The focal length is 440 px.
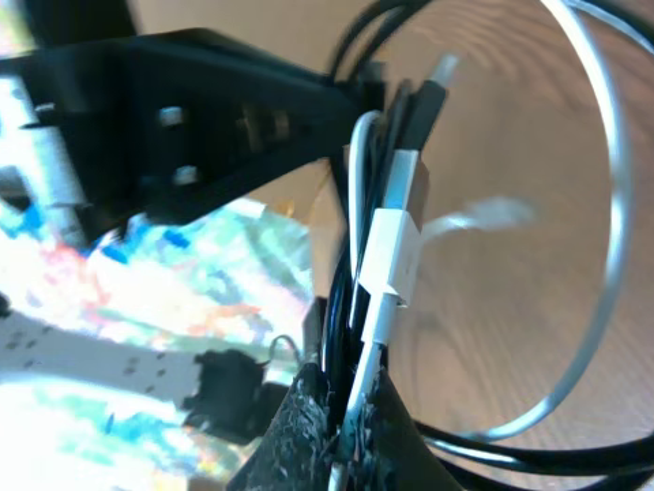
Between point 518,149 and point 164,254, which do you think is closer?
point 518,149

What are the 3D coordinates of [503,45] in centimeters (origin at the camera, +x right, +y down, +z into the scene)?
(16.7, -18.9, 41.3)

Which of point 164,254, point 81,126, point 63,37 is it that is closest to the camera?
point 81,126

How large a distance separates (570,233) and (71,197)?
0.263 meters

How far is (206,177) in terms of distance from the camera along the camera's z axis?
0.508 feet

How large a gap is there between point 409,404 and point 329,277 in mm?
358

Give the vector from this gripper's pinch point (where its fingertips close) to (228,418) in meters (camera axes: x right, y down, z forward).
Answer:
(-0.100, 0.139, 0.350)

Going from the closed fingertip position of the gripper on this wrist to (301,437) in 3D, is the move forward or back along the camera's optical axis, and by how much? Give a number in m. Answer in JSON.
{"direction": "back", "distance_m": 0.029}

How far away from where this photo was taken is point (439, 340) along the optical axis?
0.366 meters

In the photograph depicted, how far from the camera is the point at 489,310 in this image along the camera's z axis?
317mm

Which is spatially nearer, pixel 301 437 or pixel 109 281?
pixel 301 437

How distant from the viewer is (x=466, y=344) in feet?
1.087

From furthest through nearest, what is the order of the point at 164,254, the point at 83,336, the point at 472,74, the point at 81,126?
the point at 164,254
the point at 472,74
the point at 83,336
the point at 81,126

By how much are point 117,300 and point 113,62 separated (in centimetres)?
108.6

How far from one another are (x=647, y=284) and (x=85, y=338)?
17.62 inches

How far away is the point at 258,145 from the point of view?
15.1 cm

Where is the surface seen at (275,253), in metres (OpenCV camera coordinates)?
(-0.125, 0.018, 1.086)

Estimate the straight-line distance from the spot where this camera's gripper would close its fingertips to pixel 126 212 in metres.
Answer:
0.106

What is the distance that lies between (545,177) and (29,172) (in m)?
0.296

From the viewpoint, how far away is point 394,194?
0.096 m

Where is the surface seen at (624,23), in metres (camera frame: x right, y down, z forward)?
(0.190, -0.141, 0.276)

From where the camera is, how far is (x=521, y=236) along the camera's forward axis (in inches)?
12.16

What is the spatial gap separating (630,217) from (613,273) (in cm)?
3.1

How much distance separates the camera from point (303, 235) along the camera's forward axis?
3.494ft

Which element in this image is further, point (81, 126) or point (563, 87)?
point (563, 87)

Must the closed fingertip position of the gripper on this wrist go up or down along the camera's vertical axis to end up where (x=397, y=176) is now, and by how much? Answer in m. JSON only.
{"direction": "up", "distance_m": 0.050}

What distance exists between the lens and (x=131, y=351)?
1.433 ft
